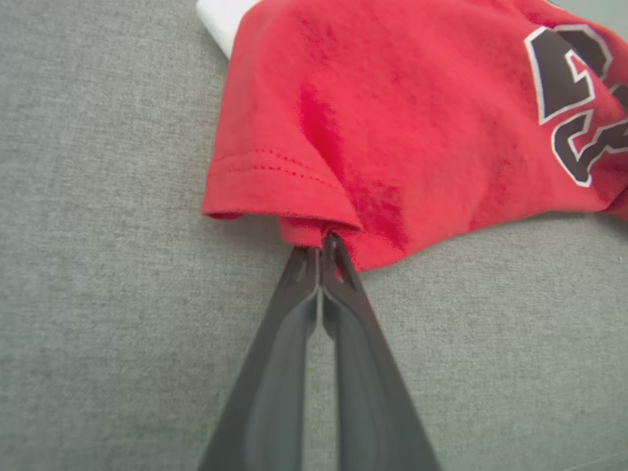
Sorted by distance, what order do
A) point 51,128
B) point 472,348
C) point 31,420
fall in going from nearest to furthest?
point 31,420
point 51,128
point 472,348

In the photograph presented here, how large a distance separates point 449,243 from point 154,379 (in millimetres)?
128

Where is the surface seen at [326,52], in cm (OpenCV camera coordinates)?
(0.5, -6.6, 11.3)

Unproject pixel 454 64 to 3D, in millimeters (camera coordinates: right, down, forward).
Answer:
(57, -70, 128)

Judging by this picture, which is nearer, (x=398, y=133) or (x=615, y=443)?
(x=398, y=133)

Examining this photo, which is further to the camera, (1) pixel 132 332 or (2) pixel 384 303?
(2) pixel 384 303

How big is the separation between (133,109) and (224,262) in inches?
2.72

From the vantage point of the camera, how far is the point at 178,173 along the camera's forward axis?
0.117 metres

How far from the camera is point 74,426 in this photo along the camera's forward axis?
9.0cm

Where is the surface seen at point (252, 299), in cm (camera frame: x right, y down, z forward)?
(-2.2, 2.3, 11.3)

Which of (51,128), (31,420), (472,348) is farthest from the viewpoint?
(472,348)

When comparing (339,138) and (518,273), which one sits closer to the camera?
(339,138)

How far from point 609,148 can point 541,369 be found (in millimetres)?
123

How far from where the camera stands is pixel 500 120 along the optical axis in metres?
0.134

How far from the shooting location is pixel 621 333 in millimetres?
174

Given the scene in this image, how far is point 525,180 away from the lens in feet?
0.483

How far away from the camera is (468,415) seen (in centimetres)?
13.4

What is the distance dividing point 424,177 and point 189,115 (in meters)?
0.096

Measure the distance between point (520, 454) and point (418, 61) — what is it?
17.2cm

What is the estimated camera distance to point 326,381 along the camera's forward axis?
11.5 centimetres

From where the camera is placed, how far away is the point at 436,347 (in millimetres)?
133

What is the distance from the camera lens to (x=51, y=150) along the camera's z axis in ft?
0.344
